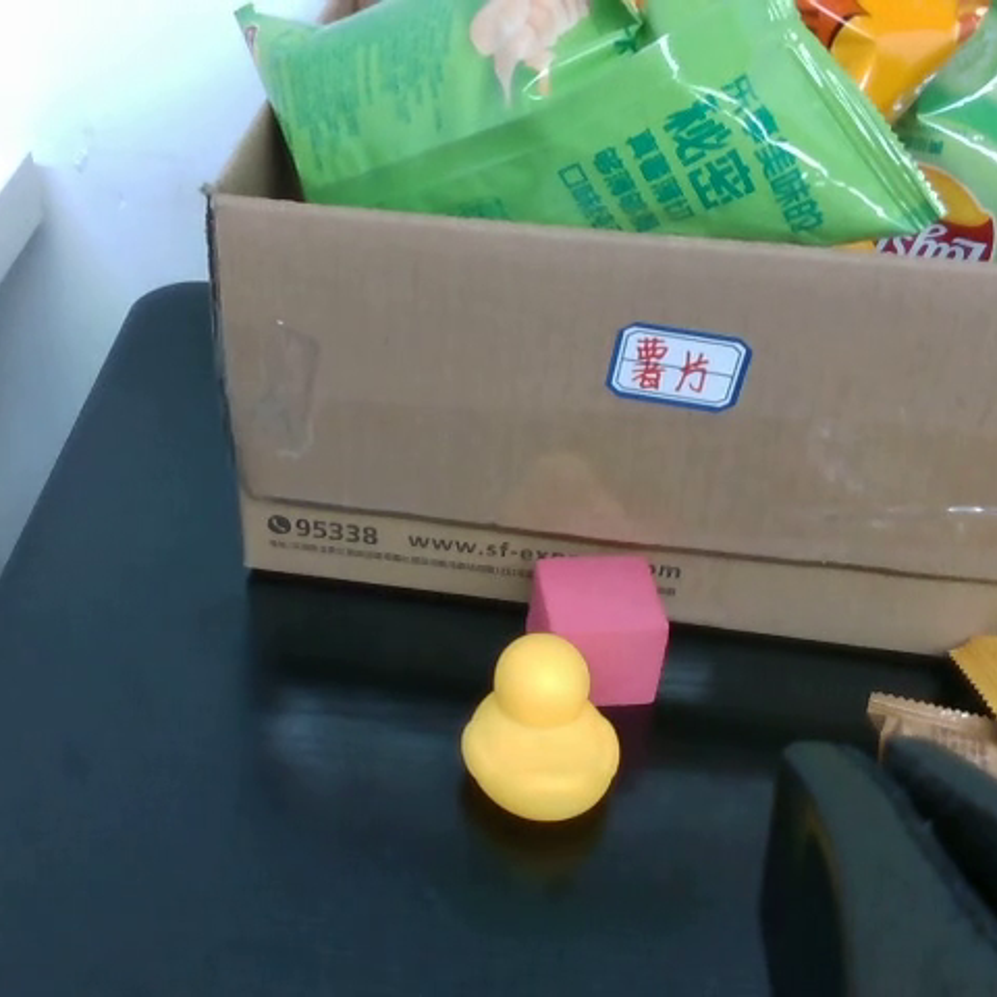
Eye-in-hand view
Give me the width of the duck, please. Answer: About 0.043 m.
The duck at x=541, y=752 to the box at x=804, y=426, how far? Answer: About 0.121 m.
